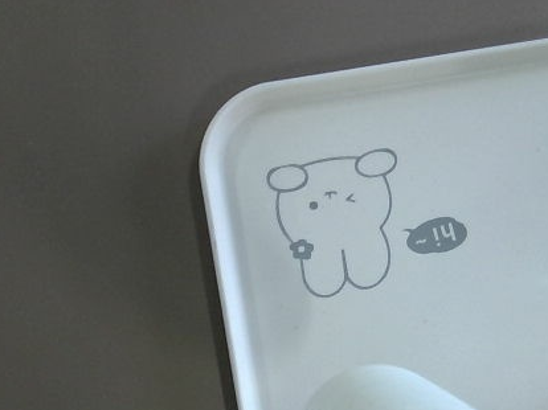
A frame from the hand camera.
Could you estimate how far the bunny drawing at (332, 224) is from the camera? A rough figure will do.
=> The image puts the bunny drawing at (332, 224) at a depth of 283mm.
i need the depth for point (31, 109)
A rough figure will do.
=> Measured from the camera, point (31, 109) is 270mm away.
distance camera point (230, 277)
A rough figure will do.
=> Measured from the camera, point (230, 277) is 276mm away.
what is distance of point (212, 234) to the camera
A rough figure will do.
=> From the look of it, point (212, 234) is 270mm from the camera.
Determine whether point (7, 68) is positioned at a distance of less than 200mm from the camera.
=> no
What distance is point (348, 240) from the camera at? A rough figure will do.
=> The distance from the camera to point (348, 240) is 285mm.
